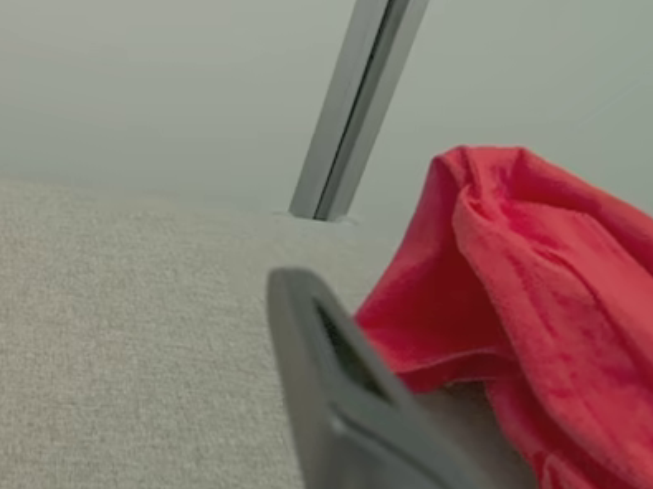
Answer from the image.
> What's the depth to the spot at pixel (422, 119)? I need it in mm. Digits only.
857
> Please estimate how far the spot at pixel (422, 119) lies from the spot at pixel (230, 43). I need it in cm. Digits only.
22
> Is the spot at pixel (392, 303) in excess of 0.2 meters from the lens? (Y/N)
Y
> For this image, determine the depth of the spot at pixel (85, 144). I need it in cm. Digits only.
75
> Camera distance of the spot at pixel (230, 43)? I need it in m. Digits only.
0.75
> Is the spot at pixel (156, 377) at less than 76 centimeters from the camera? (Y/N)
Y
